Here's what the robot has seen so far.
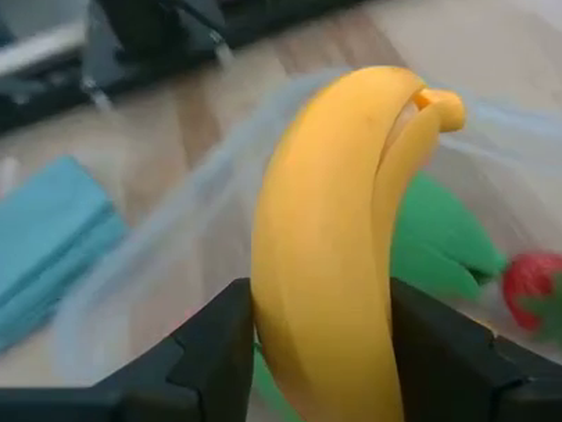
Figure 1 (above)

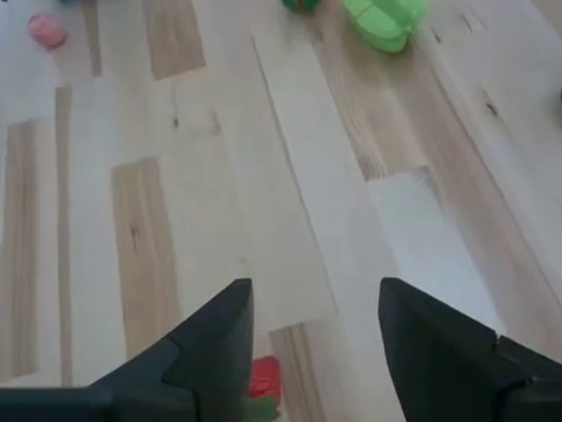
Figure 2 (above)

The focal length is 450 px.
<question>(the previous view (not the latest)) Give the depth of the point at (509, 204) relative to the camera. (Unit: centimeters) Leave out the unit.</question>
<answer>22.5</answer>
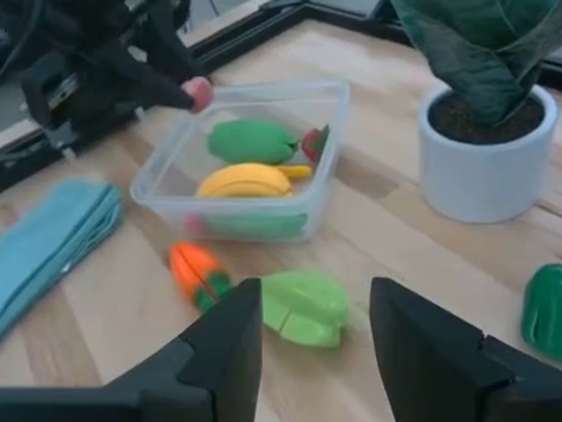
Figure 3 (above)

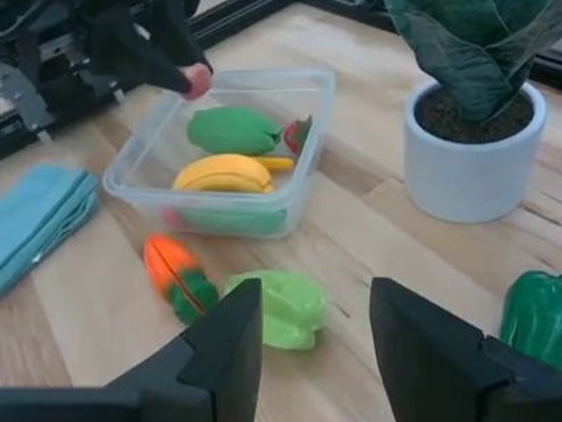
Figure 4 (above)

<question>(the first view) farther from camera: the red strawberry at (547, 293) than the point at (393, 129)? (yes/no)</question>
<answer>Yes</answer>
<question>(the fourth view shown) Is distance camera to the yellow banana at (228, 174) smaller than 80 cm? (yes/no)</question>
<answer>Yes</answer>
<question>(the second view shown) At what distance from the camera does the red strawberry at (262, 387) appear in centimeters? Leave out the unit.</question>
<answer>23.4</answer>
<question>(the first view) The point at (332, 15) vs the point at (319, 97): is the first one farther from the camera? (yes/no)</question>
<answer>Yes</answer>
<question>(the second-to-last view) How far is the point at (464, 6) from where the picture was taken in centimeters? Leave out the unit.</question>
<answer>24.8</answer>
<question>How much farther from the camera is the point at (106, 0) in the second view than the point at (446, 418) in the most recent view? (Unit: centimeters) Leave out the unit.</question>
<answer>36.2</answer>
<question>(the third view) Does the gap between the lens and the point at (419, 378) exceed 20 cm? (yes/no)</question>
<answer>No</answer>
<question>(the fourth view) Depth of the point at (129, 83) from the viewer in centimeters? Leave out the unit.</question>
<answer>60.1</answer>
